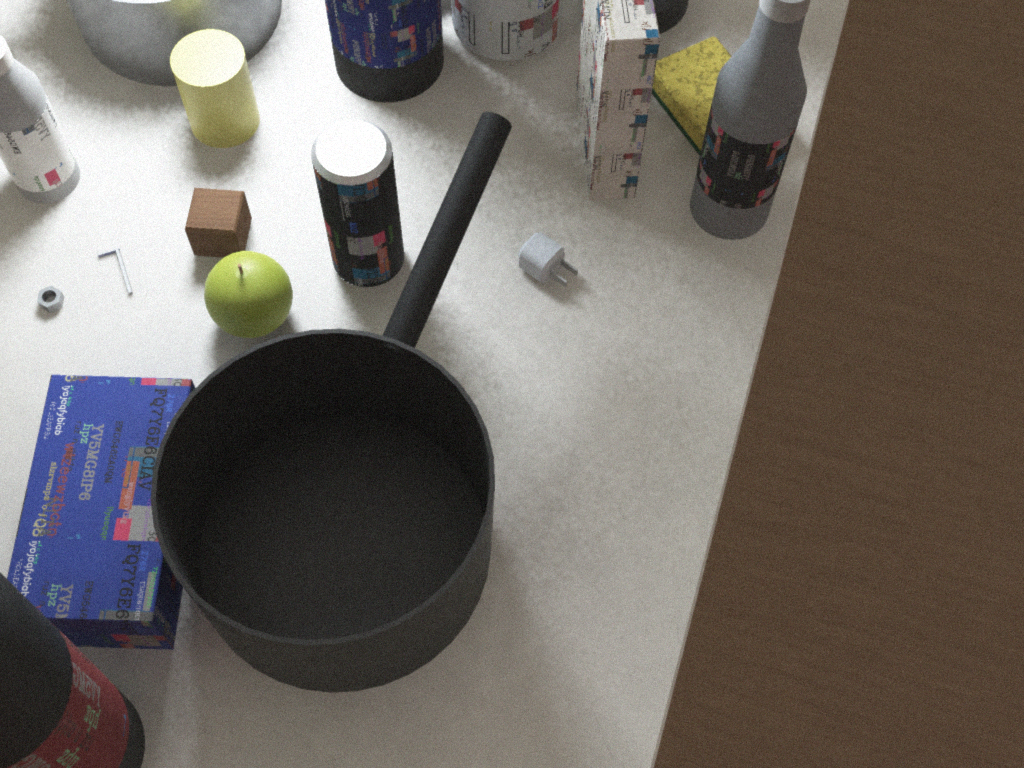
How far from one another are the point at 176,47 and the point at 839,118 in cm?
149.7

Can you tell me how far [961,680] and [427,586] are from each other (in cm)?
117.1

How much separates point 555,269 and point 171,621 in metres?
0.363

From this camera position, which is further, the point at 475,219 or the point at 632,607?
the point at 475,219

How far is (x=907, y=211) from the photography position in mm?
2133

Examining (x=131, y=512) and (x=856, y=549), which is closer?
(x=131, y=512)

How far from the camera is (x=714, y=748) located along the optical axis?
1734 millimetres

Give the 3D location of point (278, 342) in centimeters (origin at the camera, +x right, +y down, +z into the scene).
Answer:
(-14.4, -2.6, 80.8)

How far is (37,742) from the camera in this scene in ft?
2.132

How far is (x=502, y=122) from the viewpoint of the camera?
0.852m

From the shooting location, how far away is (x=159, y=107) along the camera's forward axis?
103.5cm

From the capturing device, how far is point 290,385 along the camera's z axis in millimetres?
856

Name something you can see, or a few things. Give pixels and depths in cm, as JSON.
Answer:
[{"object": "box", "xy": [615, 92], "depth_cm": 88.7}]

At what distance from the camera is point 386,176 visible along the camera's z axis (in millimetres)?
857

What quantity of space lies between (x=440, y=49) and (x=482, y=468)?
38.2cm

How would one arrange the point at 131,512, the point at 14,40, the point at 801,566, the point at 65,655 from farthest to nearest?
1. the point at 801,566
2. the point at 14,40
3. the point at 131,512
4. the point at 65,655

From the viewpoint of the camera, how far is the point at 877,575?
1.846 meters

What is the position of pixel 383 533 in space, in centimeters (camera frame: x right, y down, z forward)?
(-8.5, 9.9, 86.8)
